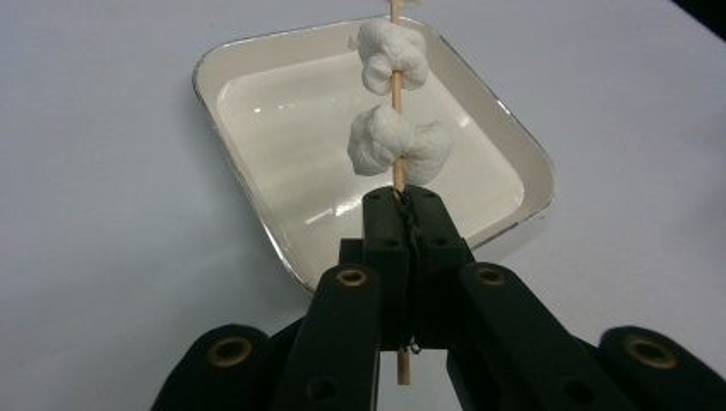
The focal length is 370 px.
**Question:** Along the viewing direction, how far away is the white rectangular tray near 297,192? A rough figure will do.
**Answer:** 0.18 metres

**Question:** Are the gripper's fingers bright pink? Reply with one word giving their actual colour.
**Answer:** Black

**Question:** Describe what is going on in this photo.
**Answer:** A dark gripper is holding a thin wooden stick with soft white lumps, which look like marshmallows, skewered on it. Behind the stick is a shallow white tray with rounded corners, resting on a pale surface.

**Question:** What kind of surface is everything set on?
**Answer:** It is a plain, pale surface that looks white or light grey.

